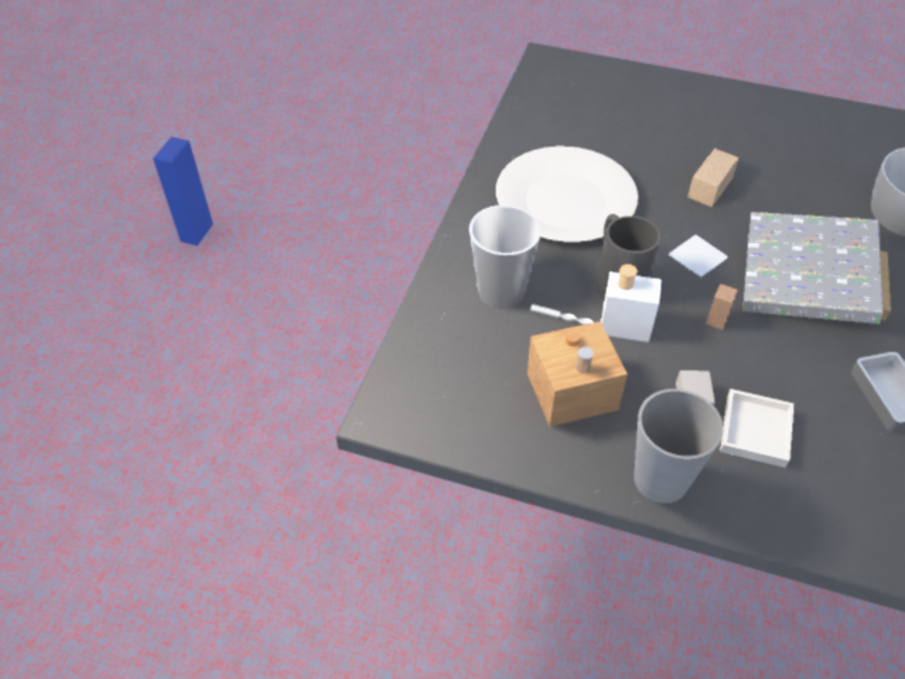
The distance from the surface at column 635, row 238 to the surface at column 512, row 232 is 6.3 inches.
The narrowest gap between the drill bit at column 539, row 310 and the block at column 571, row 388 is 1.9 inches.
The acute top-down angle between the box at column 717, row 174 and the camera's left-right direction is 56 degrees.
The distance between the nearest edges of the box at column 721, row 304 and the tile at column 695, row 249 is 2.4 inches.
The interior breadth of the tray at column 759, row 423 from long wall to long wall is 2.6 inches.
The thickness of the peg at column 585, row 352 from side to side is 0.7 inches.
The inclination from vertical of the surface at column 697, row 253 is 90 degrees.
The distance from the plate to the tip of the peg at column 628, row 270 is 1.0 inches.
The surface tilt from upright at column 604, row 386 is 1 degree.
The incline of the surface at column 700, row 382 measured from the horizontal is 0 degrees.
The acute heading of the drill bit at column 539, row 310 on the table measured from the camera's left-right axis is 20 degrees.
